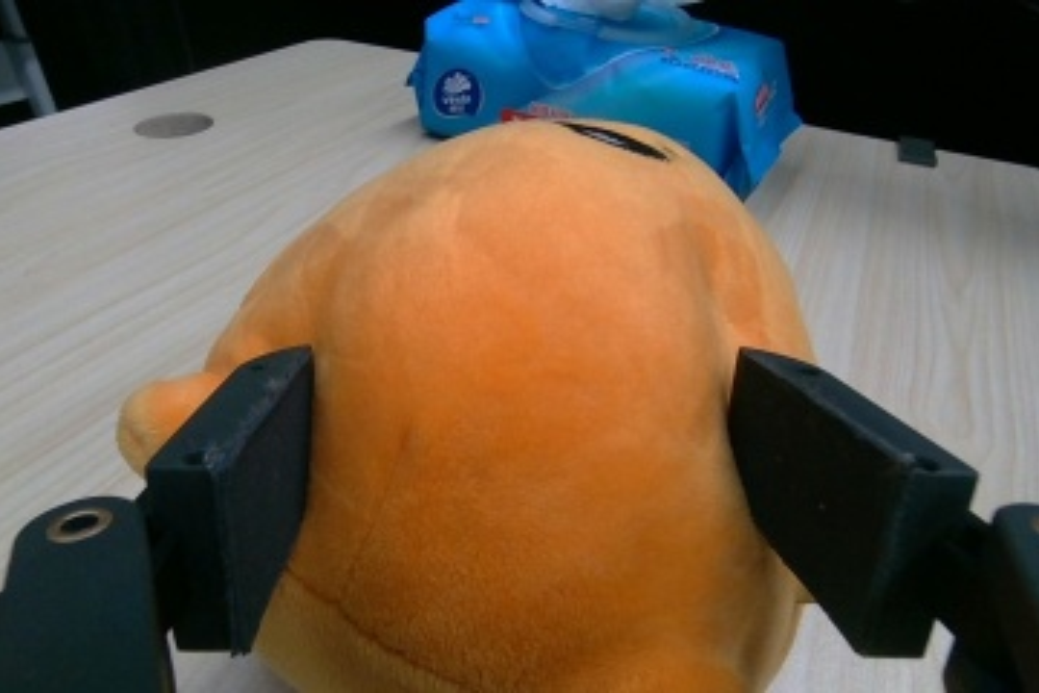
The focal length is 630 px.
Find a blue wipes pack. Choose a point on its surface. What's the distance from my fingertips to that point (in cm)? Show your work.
Where the fingertips would meet: pixel (520, 388), depth ≈ 11.4 cm
Blue wipes pack: pixel (621, 62), depth ≈ 32.2 cm
Ahead = object depth − fingertip depth = 32.2 − 11.4 = 20.8 cm
Right of the fingertips ≈ 7.0 cm
Down from the fingertips ≈ -15.4 cm
Distance = √(ahead² + right² + down²) = √(20.8² + 7.0² + (-15.4)²) = 26.8 cm
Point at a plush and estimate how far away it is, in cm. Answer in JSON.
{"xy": [529, 293], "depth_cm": 7.7}
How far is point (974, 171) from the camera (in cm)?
38.8
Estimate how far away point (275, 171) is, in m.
0.357
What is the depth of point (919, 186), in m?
0.367
